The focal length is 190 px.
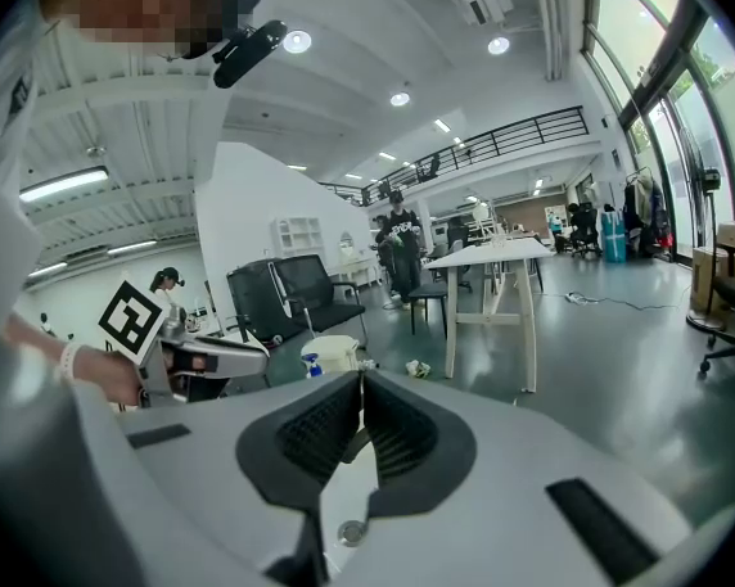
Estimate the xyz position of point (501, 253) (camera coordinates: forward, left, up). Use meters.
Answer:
(0.806, -0.643, 0.182)

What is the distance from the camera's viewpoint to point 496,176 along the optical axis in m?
4.117

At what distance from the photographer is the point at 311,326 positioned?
134.6 centimetres

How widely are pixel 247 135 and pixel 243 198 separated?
4014 millimetres

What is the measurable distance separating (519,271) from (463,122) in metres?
6.338

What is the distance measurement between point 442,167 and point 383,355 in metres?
6.250

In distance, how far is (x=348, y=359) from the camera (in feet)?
3.345

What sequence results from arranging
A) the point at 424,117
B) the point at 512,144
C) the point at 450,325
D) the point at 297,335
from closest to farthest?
1. the point at 450,325
2. the point at 297,335
3. the point at 512,144
4. the point at 424,117

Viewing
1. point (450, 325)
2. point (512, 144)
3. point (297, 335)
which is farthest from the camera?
point (512, 144)

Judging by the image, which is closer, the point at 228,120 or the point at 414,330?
the point at 414,330

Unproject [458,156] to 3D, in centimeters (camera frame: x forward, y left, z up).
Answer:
(454.7, -265.7, 396.4)

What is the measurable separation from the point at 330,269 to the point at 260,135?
5198 millimetres

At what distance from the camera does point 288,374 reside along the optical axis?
1548mm

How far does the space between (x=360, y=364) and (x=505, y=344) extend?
3.627ft

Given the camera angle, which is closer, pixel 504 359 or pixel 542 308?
pixel 504 359

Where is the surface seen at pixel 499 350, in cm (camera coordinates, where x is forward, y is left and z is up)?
(124.8, -96.2, -42.8)

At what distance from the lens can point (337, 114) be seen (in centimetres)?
475.7

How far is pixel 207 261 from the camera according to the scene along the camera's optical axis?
6.897 feet

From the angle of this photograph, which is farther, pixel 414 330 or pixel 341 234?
pixel 341 234

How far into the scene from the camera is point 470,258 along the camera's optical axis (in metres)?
0.879

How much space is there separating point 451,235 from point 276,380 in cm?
264.2

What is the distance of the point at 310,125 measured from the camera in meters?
4.941

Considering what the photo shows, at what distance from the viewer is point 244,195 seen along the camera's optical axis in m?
2.756
